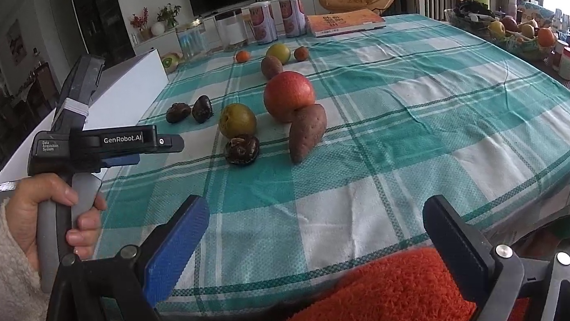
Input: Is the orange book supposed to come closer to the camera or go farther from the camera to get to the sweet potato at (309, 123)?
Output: Closer.
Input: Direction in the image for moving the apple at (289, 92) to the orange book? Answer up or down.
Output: Up.
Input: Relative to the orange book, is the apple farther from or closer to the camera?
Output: Closer.
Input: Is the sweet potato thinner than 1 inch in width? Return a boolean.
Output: False
